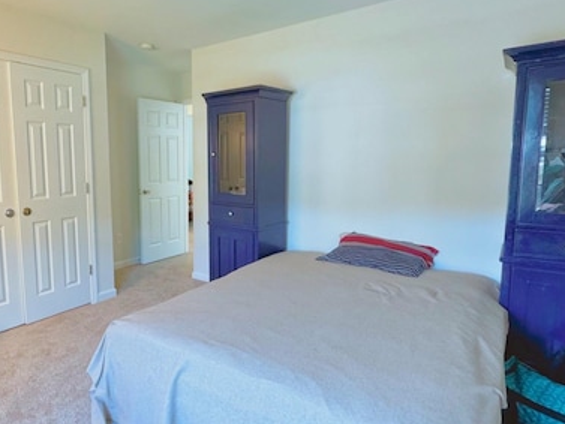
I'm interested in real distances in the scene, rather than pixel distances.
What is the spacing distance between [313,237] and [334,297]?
51.3 inches

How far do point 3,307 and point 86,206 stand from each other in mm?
1023

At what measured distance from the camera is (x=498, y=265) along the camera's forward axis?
287cm

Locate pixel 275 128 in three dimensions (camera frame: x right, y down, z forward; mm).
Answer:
(-97, -696, 3259)

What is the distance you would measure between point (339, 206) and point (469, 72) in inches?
48.8

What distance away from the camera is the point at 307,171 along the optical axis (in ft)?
11.2

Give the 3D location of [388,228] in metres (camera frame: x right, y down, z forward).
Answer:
(0.75, 0.12, 3.16)

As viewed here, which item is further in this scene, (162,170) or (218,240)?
(162,170)

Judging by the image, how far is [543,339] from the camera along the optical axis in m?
2.35

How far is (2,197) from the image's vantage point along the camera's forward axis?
250 centimetres

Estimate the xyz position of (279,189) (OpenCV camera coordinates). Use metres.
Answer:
(-0.06, -0.19, 3.37)

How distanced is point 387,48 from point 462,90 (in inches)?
23.3

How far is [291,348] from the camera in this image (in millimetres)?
1572

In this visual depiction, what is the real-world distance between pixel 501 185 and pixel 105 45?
3.30 metres

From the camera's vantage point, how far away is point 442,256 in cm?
300

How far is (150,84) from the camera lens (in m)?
4.48

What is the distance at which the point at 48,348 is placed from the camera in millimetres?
2438

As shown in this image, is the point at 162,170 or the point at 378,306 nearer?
the point at 378,306

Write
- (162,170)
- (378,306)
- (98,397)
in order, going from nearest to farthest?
1. (98,397)
2. (378,306)
3. (162,170)

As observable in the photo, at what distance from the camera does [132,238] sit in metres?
4.47

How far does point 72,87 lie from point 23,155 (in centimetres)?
71

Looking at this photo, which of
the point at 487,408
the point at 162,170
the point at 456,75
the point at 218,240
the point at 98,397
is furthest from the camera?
the point at 162,170

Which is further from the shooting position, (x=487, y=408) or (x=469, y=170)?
(x=469, y=170)
